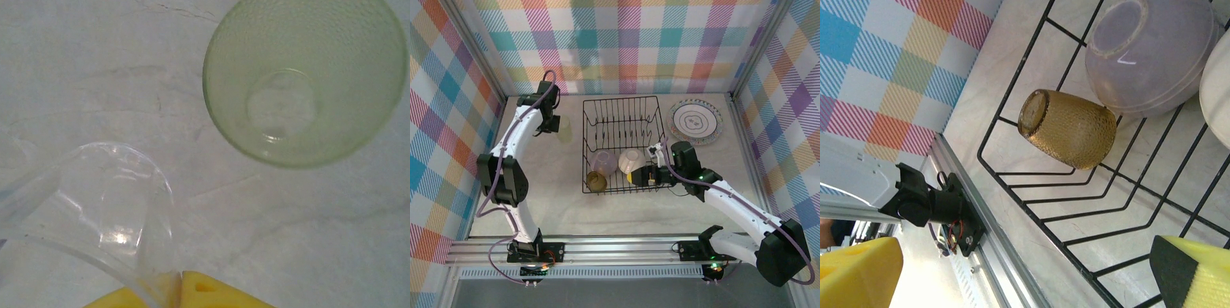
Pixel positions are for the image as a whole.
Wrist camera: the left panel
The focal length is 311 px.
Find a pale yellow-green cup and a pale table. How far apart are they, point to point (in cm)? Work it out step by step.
Pale yellow-green cup: at (303, 70), depth ≈ 22.1 cm
Pale table: at (43, 78), depth ≈ 29.1 cm
Offset across the image ≈ 21.7 cm
Depth offset = 29.1 − 22.1 = 7.0 cm
Straight-line distance = √(offset across the image² + depth offset²) = √(21.7² + 7.0²) = 22.8 cm
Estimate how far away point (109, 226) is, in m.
0.283
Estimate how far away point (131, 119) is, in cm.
27.0
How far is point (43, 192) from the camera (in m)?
0.301
